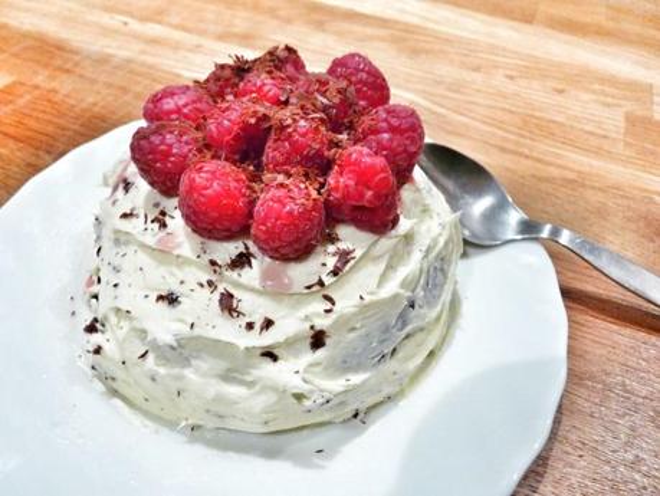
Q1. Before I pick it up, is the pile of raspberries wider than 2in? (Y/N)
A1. Y

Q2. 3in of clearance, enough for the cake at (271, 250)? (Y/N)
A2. N

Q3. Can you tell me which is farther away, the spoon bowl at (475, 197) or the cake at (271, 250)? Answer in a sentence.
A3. The spoon bowl is the more distant one.

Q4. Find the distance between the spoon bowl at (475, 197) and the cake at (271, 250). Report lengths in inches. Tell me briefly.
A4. Close to 4.1in.

